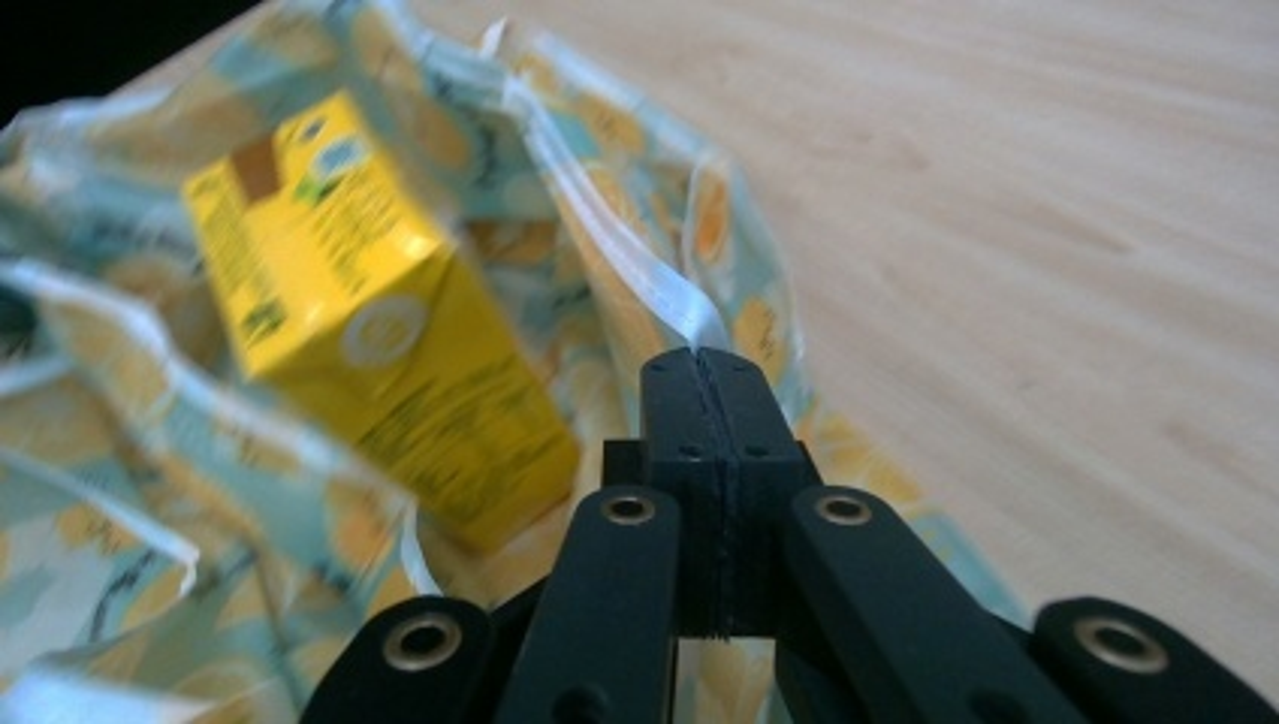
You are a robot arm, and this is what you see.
object width the yellow box (centimetres): 3.8
the yellow box range from camera (centimetres): 10.9
object length the yellow box (centimetres): 11.6
